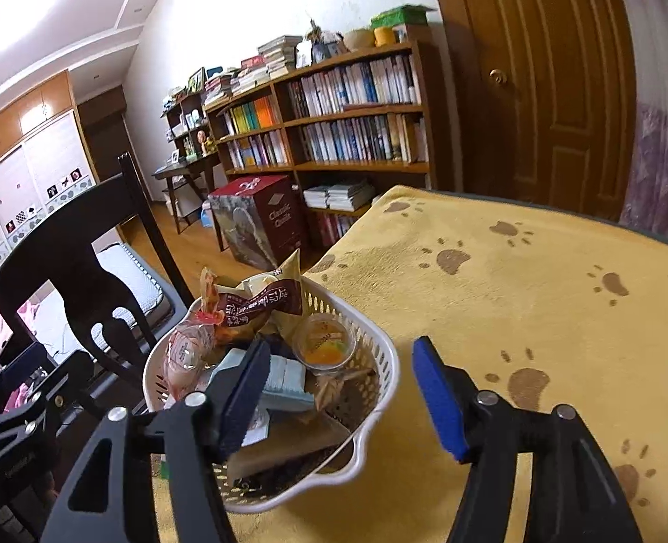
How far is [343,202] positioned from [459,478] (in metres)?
1.426

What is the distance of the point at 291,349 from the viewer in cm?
20.2

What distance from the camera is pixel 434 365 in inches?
3.49

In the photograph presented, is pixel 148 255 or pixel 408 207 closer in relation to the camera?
pixel 408 207

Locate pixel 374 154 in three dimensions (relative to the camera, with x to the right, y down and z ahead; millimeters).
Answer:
(188, -552, 1266)

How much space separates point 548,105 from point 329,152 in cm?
110.3

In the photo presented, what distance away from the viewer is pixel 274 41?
3.536 ft

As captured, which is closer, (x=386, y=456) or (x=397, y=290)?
(x=386, y=456)

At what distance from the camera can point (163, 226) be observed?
10.594 feet

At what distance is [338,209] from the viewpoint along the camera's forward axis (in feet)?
4.994

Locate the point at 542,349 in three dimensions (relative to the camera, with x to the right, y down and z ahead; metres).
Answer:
(0.191, 0.073, 0.205)

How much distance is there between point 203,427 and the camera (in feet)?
0.213

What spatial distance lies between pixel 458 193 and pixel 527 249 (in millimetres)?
200

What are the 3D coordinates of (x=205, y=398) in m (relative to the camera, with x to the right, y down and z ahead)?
(-0.038, 0.038, 0.073)

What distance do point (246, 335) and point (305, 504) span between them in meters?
0.135

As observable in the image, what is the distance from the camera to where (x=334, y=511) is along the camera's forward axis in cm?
15.0

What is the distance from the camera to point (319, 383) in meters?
0.176

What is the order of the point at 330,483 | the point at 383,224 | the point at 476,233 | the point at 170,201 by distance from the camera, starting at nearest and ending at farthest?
1. the point at 330,483
2. the point at 476,233
3. the point at 383,224
4. the point at 170,201

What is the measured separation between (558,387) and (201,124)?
2.702m

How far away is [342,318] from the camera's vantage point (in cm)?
21.3

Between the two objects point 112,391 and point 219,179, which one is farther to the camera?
point 219,179

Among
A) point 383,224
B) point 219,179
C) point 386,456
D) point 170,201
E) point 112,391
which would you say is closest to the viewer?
point 386,456

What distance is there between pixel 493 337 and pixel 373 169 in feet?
3.773
